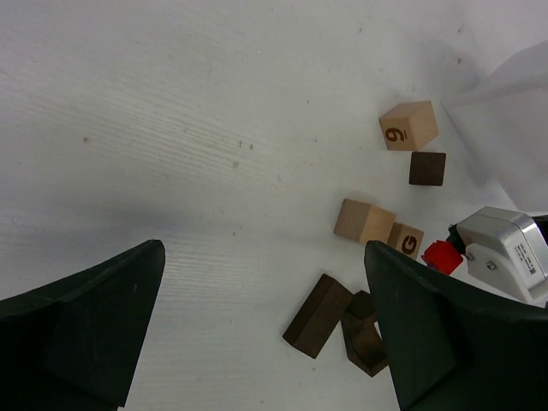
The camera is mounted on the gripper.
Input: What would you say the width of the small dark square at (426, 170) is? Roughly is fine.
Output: 3 cm
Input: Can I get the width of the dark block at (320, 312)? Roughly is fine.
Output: 3 cm
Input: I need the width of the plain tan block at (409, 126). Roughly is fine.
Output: 4 cm
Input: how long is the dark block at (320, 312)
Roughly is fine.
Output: 6 cm
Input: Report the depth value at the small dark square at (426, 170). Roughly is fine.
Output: 30 cm
